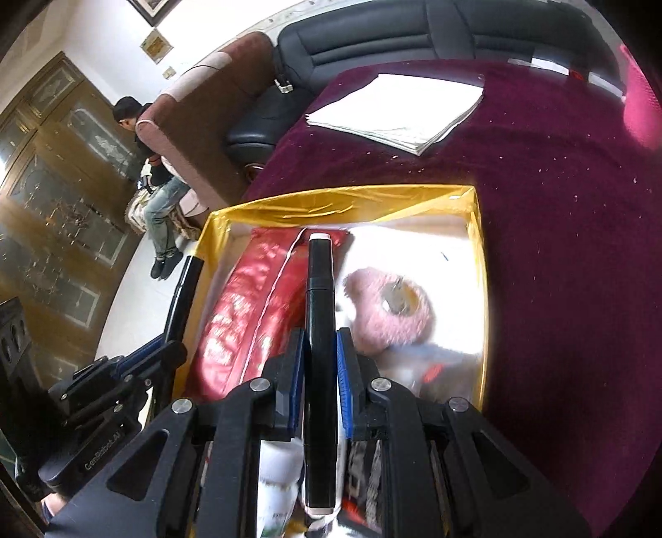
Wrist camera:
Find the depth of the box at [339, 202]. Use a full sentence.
Looking through the camera, the box at [339, 202] is about 18.2 cm away.
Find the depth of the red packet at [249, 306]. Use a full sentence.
Looking through the camera, the red packet at [249, 306] is about 16.8 cm away.
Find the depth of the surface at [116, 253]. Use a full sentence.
Looking through the camera, the surface at [116, 253] is about 210.5 cm away.
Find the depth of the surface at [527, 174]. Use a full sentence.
Looking through the camera, the surface at [527, 174] is about 15.5 cm away.
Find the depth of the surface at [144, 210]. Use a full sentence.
Looking through the camera, the surface at [144, 210] is about 136.5 cm away.
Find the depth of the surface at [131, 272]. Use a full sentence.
Looking through the camera, the surface at [131, 272] is about 207.9 cm away.
